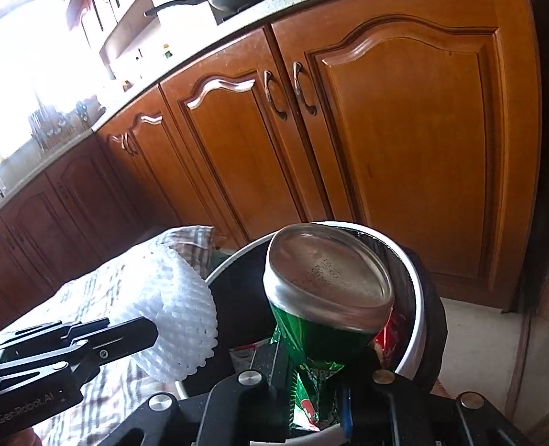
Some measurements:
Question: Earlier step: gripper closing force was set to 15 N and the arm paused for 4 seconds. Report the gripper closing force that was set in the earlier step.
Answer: The gripper closing force was set to 15 N.

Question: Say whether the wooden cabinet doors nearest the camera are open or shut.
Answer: Shut

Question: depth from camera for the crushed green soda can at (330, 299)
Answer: 8.0 centimeters

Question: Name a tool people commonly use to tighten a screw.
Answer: A screwdriver

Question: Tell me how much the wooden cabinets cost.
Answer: Can't tell from the photo

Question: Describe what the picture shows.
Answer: A black gripper holds a shiny green and silver can-like item over a round bin with some trash inside, next to a white textured object on checked cloth and a row of brown wooden kitchen cabinets.

